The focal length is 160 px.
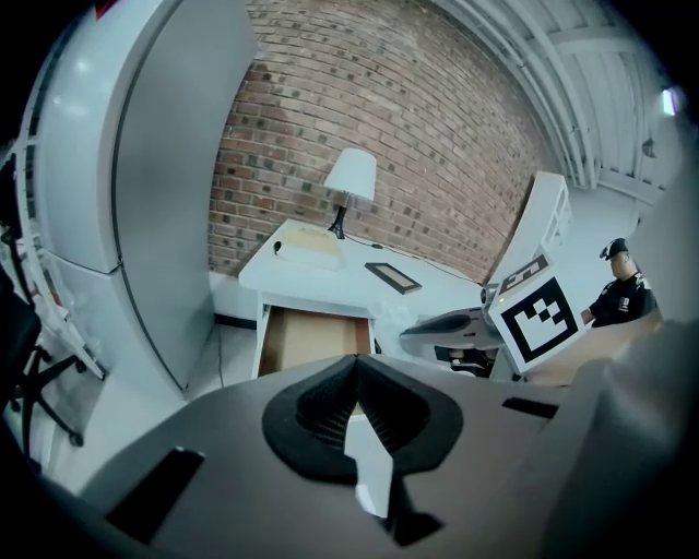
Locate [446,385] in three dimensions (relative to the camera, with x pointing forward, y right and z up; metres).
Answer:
(0.063, 0.044, -0.050)

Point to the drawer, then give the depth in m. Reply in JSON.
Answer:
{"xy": [316, 335], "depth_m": 0.491}

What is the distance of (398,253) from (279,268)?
663 mm

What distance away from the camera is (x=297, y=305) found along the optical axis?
1.199 feet

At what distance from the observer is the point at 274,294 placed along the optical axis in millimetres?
339

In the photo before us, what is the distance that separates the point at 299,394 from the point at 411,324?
210 millimetres

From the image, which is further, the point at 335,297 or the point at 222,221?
the point at 222,221

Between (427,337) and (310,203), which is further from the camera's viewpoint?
(310,203)

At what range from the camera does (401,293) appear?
418mm

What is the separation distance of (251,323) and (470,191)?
1.671 meters

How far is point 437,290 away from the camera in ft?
1.781

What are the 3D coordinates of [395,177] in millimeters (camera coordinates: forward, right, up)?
(772, 230, 530)

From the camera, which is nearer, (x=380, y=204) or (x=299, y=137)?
(x=299, y=137)

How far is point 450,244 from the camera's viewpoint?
3.517ft

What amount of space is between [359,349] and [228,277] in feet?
2.638

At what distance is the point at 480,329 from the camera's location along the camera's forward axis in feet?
0.460

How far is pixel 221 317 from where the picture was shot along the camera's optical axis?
2.831ft

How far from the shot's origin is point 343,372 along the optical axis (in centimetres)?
8.8
